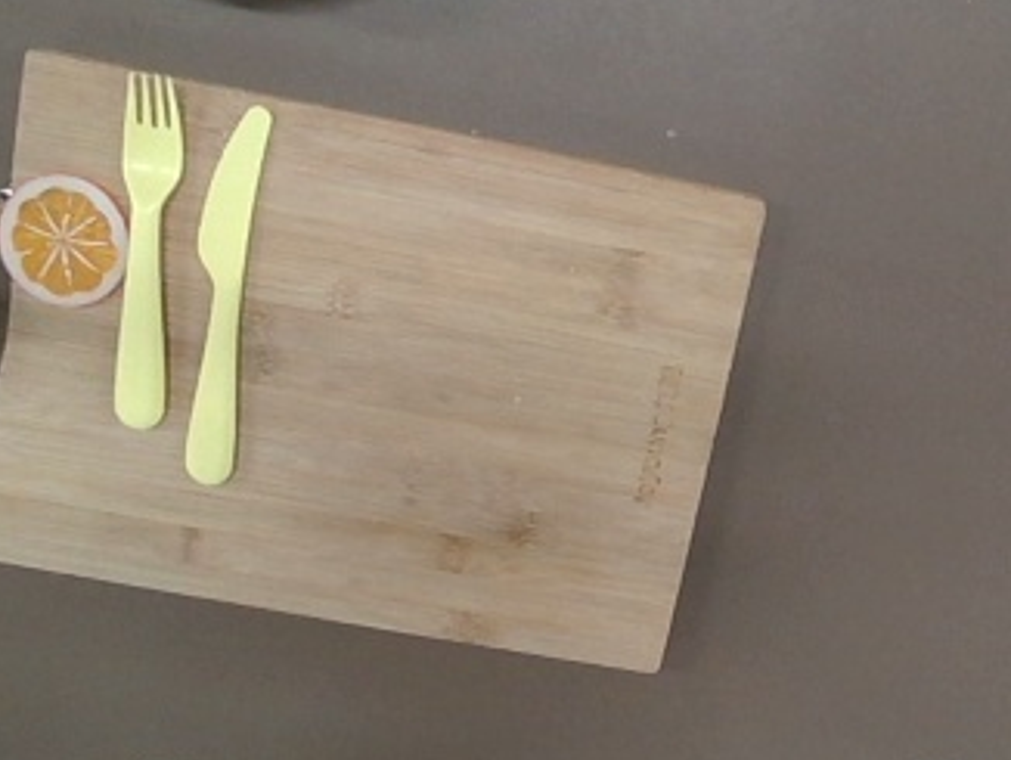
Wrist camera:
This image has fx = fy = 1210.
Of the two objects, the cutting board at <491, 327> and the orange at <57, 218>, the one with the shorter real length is the orange.
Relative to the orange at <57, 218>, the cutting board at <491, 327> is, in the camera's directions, 19 cm right, 5 cm down and 2 cm forward.
